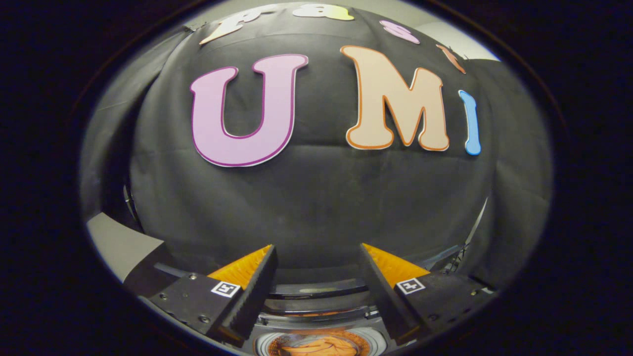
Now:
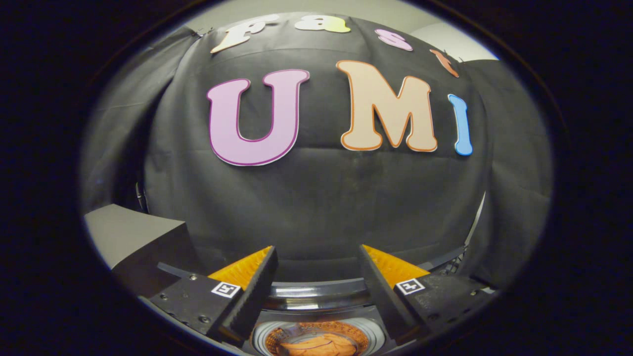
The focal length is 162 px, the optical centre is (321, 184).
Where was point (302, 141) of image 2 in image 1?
[298, 137]
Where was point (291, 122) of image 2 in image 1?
[285, 115]
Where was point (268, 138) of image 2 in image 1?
[258, 134]
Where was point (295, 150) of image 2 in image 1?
[291, 148]
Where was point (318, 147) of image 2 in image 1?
[318, 145]
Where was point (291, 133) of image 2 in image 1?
[285, 128]
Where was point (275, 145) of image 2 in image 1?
[267, 142]
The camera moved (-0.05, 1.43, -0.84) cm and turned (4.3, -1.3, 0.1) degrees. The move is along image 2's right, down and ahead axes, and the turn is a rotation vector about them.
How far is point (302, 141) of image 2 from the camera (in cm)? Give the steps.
Match in image 1: (298, 137)
Lens distortion: too large to triangulate
Depth by eye ≈ 30.3 cm
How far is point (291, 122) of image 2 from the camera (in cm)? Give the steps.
Match in image 1: (285, 115)
Lens distortion: too large to triangulate
Depth by eye ≈ 29.2 cm
